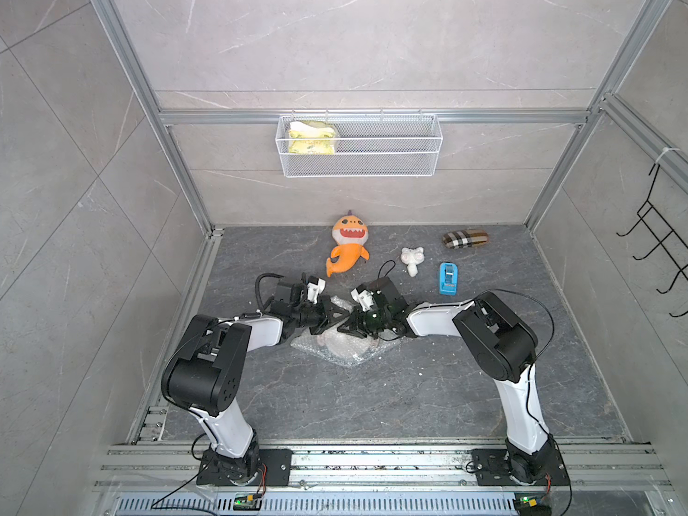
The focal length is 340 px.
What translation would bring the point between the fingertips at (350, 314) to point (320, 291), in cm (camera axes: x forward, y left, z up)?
-0.3, 7.9, 6.4
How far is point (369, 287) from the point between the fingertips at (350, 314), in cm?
11.7
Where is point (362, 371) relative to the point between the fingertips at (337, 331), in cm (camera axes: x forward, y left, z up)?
-5.6, -6.6, -9.3
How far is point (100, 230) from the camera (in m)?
0.753
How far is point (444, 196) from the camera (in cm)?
116.4
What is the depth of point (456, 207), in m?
1.203
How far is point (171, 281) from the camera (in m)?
1.043
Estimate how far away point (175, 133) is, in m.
0.991
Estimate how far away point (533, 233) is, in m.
1.266
